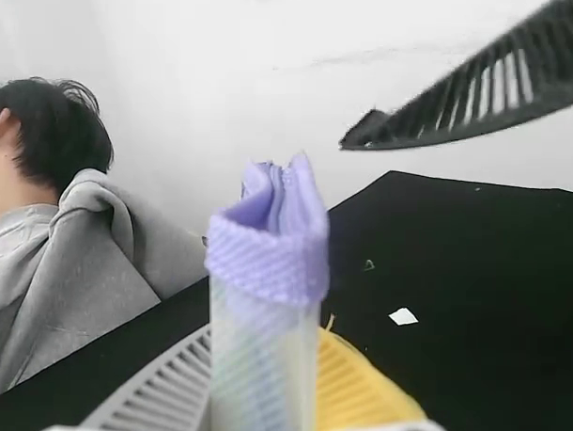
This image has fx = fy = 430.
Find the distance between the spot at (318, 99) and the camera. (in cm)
89.6 centimeters.
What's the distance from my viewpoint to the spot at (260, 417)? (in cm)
11.7 centimeters.
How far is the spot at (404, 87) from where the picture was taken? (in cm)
75.6 centimeters.
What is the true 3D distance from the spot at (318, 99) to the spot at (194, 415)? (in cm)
83.9 centimeters.
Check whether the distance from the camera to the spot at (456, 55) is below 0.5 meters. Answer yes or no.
No.
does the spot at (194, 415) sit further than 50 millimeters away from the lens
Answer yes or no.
Yes.
